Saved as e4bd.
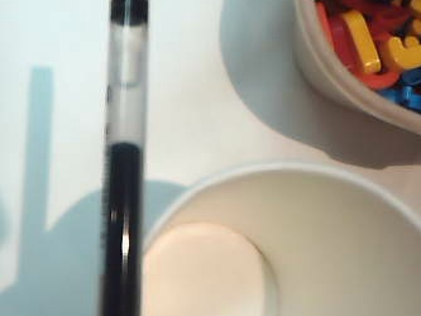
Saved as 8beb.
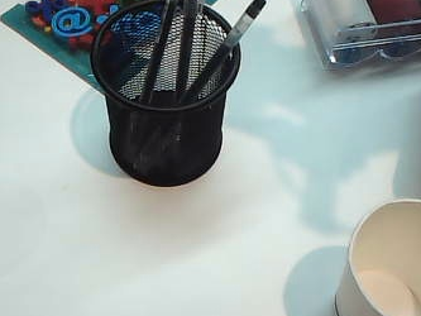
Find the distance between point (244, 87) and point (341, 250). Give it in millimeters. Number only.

146

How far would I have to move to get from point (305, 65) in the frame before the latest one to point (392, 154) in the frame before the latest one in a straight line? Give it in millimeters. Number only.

54

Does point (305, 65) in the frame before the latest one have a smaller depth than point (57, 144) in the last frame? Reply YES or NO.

YES

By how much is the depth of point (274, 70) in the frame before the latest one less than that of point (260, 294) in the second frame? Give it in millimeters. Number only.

158

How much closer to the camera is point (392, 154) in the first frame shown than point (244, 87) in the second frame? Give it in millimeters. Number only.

233

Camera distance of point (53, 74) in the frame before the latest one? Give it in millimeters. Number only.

193

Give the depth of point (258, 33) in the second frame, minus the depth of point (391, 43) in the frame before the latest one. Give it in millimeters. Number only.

283

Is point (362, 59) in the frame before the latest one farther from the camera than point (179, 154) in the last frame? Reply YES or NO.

NO

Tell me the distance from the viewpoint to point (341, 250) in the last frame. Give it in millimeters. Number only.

390

